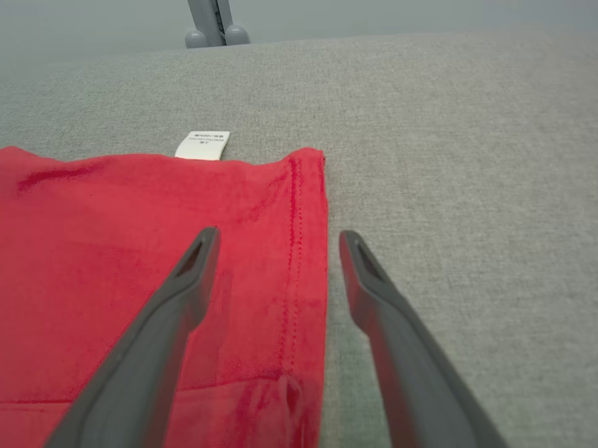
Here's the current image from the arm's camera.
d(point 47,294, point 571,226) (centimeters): 24.8
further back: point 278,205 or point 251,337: point 278,205
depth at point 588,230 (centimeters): 14.5
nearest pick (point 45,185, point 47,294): point 47,294
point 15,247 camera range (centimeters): 14.3
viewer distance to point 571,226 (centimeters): 14.6
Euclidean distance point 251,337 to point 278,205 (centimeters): 6.5
